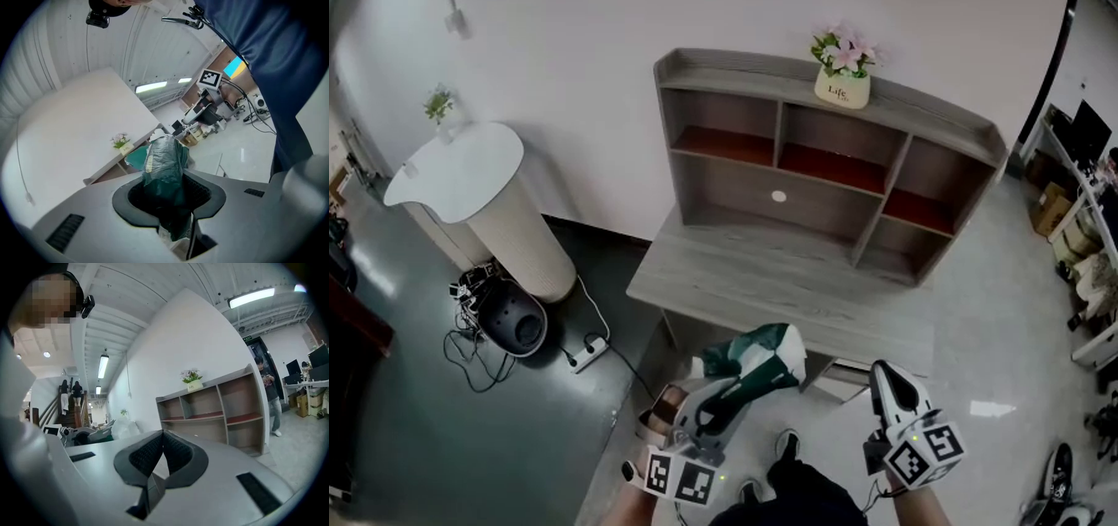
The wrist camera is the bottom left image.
Question: what depth is the shelf seen at (218,412) at
(a) 0.869 m
(b) 0.541 m
(c) 1.396 m
Answer: (b) 0.541 m

Question: Which is the far one, the surface at (186,424) or the surface at (109,406)?
(a) the surface at (109,406)
(b) the surface at (186,424)
Answer: (a) the surface at (109,406)

Question: Does the surface at (149,415) or the surface at (117,379) sit farther from the camera?
(a) the surface at (117,379)
(b) the surface at (149,415)
Answer: (a) the surface at (117,379)

Question: Which of the surface at (184,400) and the surface at (122,386) is at the greater distance from the camera?
(a) the surface at (122,386)
(b) the surface at (184,400)
Answer: (a) the surface at (122,386)

Question: please estimate depth for the surface at (178,419)
(a) 0.715 m
(b) 1.328 m
Answer: (a) 0.715 m

